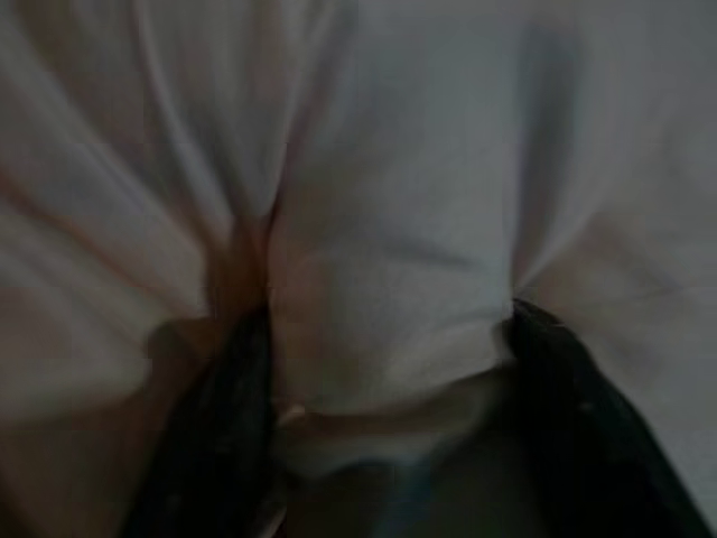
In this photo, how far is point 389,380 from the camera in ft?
0.257

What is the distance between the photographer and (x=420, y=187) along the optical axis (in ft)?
0.264

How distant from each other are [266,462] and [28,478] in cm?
3.9

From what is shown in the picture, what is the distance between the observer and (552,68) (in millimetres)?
90

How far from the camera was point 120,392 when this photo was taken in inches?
3.40

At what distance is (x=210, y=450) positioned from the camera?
6.7 centimetres

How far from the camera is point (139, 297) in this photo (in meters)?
0.090

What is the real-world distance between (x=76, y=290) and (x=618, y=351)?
0.370 feet

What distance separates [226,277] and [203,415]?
3.1 cm

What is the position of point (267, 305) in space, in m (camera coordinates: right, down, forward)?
(-0.019, 0.007, 0.092)

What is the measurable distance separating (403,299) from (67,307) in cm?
6.1

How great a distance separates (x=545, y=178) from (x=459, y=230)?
2.6cm

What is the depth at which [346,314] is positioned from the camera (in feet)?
0.255

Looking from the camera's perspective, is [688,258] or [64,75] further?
[688,258]

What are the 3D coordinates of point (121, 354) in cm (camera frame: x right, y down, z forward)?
(-4.7, 1.7, 8.8)

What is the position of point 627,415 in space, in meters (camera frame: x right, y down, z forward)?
(0.041, 0.023, 0.071)

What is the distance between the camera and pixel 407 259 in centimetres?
7.9

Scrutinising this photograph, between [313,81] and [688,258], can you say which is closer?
[313,81]

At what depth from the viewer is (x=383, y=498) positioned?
0.248 ft

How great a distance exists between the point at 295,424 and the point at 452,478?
3.0 centimetres
